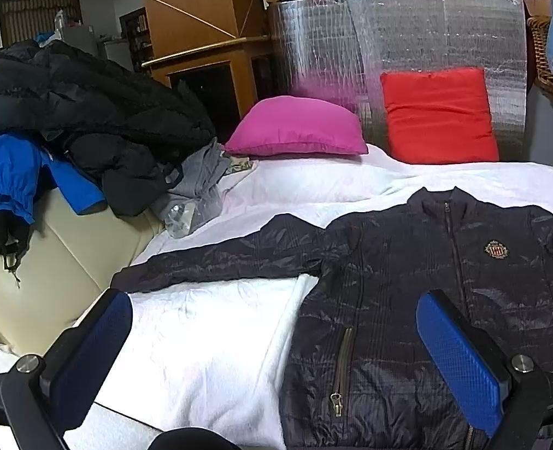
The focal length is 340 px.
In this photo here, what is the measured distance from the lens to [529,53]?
865mm

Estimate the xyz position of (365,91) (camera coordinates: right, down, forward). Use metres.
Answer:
(0.356, -0.521, 1.215)

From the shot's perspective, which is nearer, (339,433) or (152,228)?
(339,433)

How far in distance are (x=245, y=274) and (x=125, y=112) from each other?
474 mm

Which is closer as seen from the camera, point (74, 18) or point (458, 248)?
point (458, 248)

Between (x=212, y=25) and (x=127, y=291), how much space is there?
0.936 meters

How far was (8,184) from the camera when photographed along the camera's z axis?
0.477 meters

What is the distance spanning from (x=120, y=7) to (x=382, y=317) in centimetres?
578.4

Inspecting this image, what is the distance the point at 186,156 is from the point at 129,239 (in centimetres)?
29.9

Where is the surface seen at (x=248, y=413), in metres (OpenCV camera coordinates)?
(-0.036, 0.257, 0.403)

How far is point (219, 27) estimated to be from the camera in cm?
102.9

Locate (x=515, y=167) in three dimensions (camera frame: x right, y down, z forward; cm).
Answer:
(76.0, -16.3, 85.4)

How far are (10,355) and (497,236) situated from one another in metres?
1.063

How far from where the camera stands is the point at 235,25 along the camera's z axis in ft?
3.331

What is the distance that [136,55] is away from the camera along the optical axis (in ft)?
14.719

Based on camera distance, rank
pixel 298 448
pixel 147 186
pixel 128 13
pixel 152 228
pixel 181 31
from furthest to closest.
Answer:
pixel 128 13, pixel 181 31, pixel 152 228, pixel 147 186, pixel 298 448

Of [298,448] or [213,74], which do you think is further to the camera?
[213,74]

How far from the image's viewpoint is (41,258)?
22.69 inches

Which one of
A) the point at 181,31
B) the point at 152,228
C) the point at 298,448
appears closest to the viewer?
the point at 298,448

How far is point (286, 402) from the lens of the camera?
0.383 metres

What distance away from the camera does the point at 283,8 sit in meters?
1.097

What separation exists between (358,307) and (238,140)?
61.7 cm

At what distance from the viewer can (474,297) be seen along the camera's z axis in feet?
1.492
